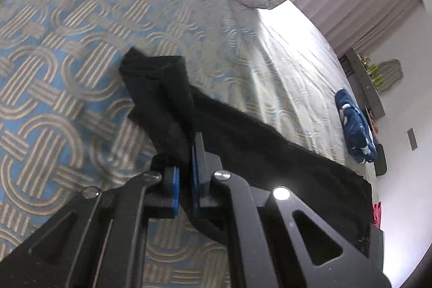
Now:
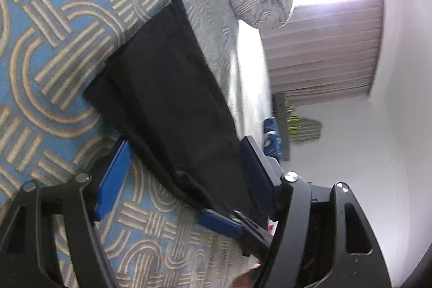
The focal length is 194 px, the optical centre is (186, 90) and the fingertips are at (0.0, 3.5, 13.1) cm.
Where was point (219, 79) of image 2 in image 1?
[240, 91]
